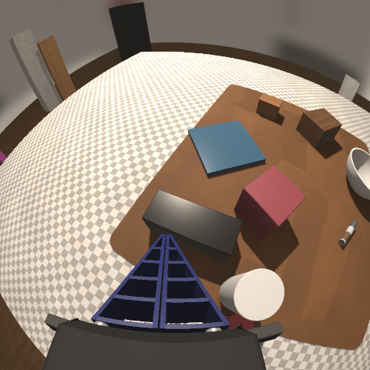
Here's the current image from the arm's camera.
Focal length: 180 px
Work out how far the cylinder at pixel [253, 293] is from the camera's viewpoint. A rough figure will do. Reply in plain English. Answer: It's about 9cm away.
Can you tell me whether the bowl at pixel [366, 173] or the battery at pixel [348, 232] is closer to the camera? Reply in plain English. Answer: Looks like the battery.
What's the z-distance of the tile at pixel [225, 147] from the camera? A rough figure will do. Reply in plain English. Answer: Around 24cm.
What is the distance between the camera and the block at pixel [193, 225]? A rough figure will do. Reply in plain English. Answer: The camera is 15cm from the block at pixel [193, 225].
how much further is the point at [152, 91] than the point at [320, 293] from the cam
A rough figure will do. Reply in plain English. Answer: It's 23cm deeper.
